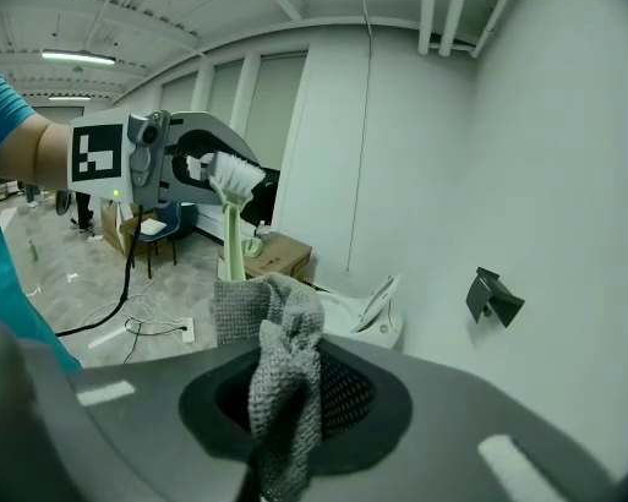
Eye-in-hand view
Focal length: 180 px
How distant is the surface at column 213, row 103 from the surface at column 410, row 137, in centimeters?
About 262.8 cm, straight-line.
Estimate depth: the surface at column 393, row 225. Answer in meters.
It's 1.521 m away.
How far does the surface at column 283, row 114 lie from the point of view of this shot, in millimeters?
Somewhere near 1716 mm.
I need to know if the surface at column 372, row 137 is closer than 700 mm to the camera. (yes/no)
no
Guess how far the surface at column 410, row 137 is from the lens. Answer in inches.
Roughly 49.0 in.
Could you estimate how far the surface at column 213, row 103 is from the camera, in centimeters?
Maybe 197.0 cm.
